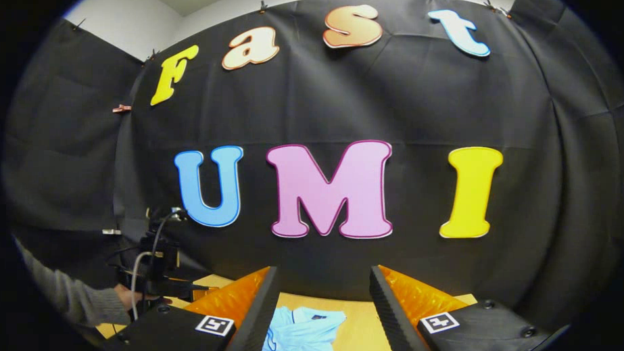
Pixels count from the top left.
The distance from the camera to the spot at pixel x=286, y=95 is 625 mm.
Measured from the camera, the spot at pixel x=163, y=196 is 762 mm away.
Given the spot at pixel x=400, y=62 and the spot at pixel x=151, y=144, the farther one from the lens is the spot at pixel x=151, y=144.
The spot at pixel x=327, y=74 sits 591 mm from the camera.
